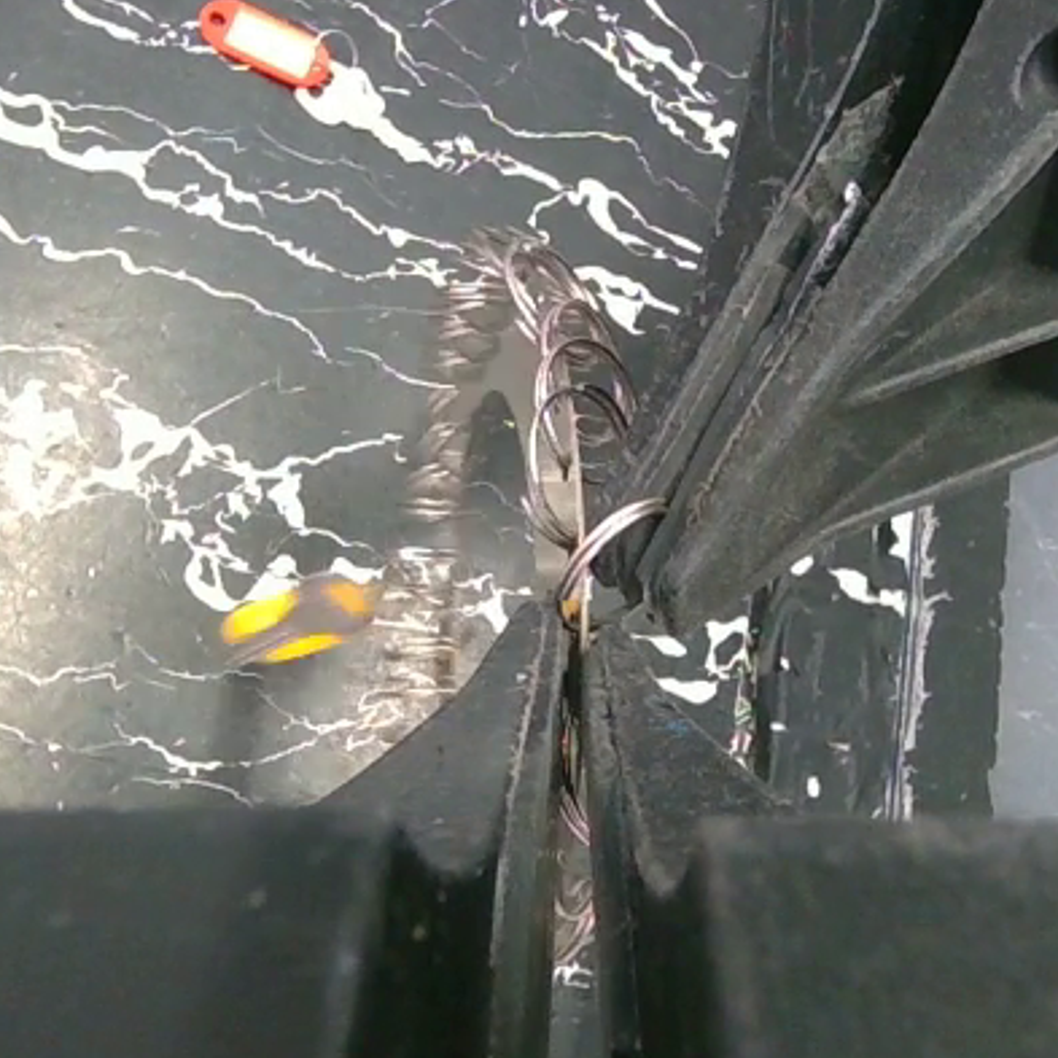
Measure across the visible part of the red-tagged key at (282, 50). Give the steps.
True size: about 5.1 cm
Opposite edges: (200, 14), (330, 72)
Size in pixels = sqrt((330 - 200)^2 + (72 - 14)^2) = 142 px
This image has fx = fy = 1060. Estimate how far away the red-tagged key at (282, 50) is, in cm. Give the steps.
Depth = focal length * true size / size in pixels = 1060 * 5.1 / 142 = 38.1 cm
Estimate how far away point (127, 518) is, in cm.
34.0
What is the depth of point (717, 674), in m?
0.42
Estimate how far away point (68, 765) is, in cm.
31.8
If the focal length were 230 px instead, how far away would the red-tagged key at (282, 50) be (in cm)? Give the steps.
Depth = focal length * true size / size in pixels = 230 * 5.1 / 142 = 8.3 cm
